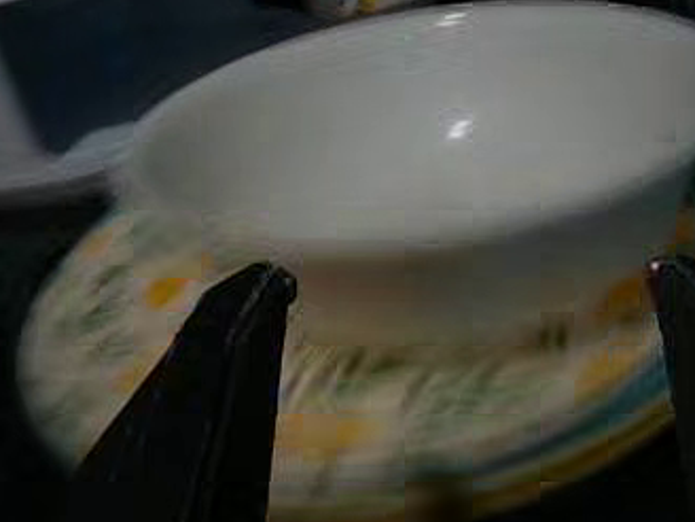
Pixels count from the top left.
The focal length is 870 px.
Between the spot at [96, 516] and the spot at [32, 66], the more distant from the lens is the spot at [32, 66].
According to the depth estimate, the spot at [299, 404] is 19.7 centimetres from the camera.
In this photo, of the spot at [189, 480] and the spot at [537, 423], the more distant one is the spot at [537, 423].
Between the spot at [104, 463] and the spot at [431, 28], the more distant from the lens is the spot at [431, 28].
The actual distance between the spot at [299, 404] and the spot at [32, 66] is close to 25.6 centimetres.
